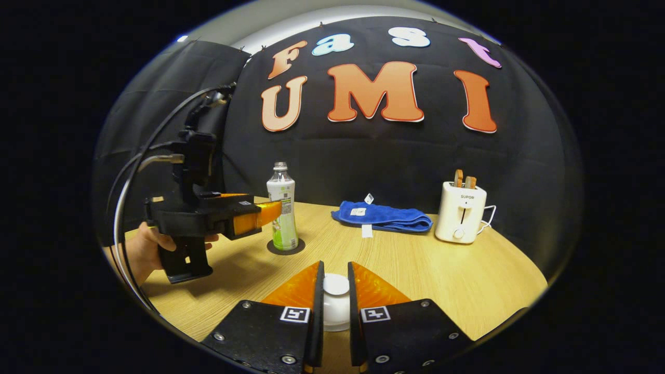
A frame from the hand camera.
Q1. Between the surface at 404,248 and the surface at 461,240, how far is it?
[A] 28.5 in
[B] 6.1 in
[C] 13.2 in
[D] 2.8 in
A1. B

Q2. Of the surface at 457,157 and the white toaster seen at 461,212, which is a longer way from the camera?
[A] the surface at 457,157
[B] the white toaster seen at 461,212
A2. A

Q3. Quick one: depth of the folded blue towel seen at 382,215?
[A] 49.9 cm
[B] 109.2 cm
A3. A

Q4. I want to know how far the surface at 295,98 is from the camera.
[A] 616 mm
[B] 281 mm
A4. A

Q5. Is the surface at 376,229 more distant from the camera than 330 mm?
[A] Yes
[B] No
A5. A

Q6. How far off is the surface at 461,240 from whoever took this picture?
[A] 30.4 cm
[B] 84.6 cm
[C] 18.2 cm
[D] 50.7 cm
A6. A

